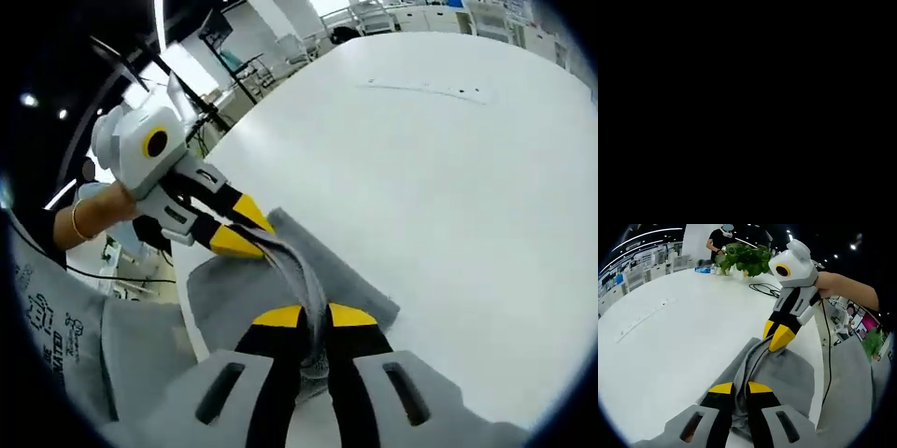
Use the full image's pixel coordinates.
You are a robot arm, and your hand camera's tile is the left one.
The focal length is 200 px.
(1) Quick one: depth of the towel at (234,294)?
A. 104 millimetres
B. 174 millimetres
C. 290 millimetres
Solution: B
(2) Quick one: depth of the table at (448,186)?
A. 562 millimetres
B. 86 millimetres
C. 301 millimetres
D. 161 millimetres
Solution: D
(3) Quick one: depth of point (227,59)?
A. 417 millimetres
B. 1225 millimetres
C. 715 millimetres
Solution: B
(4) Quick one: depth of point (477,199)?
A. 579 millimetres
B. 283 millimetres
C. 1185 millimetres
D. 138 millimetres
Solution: D
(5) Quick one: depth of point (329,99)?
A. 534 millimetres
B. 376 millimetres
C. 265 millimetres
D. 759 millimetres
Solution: B
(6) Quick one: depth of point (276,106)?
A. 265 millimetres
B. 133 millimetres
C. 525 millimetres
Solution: C
